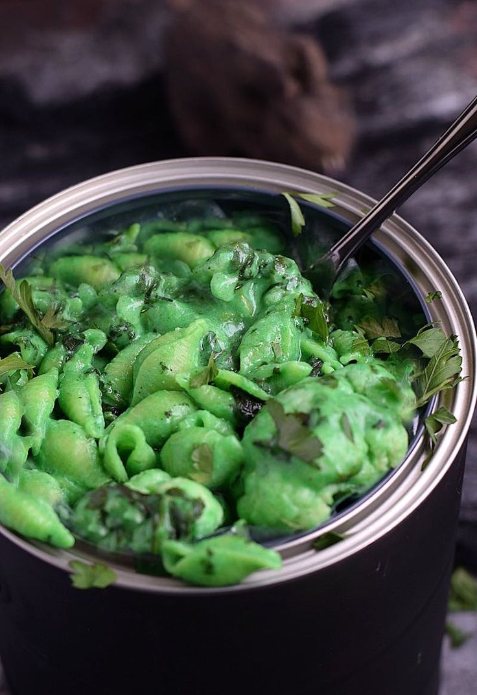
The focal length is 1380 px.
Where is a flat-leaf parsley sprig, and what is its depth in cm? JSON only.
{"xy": [309, 199], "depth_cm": 37.0}
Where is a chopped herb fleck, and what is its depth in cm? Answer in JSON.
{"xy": [294, 434], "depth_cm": 29.8}
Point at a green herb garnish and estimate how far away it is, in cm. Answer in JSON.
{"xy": [439, 372], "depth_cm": 32.4}
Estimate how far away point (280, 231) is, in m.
0.38
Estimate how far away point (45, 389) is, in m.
0.33
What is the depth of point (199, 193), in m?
0.38
